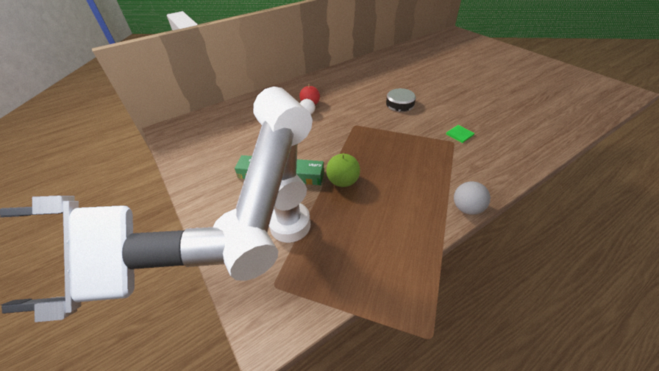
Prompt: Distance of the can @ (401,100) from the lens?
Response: Roughly 0.881m

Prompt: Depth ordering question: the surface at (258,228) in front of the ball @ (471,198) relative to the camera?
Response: Yes

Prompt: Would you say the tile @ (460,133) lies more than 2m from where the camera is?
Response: No

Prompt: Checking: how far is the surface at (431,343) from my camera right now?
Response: Roughly 1.180m

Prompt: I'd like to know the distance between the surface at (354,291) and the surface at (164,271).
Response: Roughly 1.250m

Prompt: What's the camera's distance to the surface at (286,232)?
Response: Roughly 0.570m

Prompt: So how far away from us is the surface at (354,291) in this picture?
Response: Roughly 0.520m

